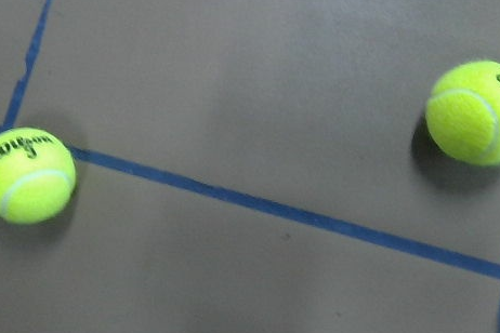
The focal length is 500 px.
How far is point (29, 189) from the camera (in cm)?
34.1
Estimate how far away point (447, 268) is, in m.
0.36
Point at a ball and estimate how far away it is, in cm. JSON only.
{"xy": [24, 165], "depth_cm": 34.1}
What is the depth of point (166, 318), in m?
0.38
